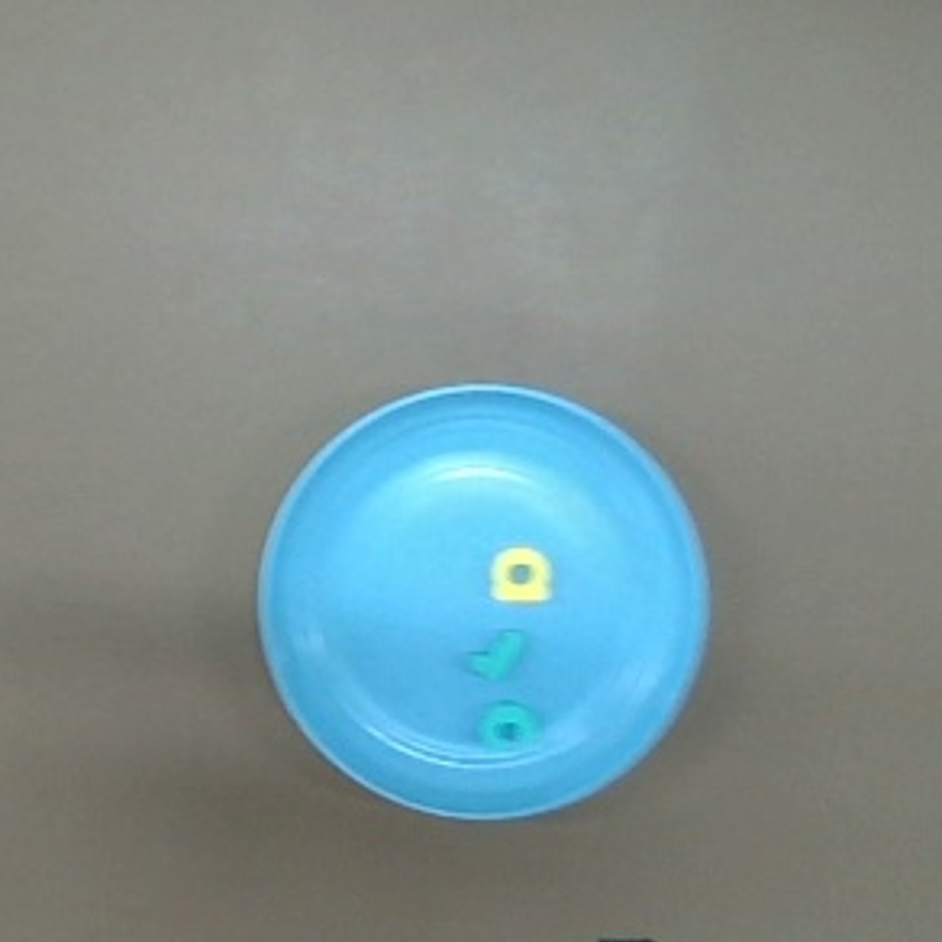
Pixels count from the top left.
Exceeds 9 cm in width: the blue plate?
Yes
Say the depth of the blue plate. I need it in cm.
57.9 cm
